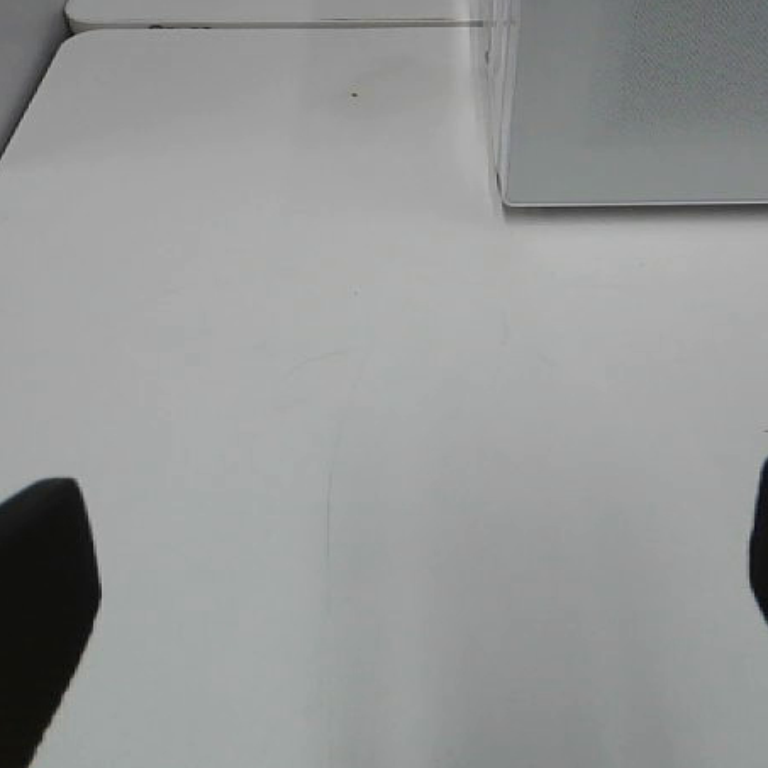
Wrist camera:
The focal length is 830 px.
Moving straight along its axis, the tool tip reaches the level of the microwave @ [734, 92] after 38.4cm.
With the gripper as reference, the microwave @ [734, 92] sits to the right.
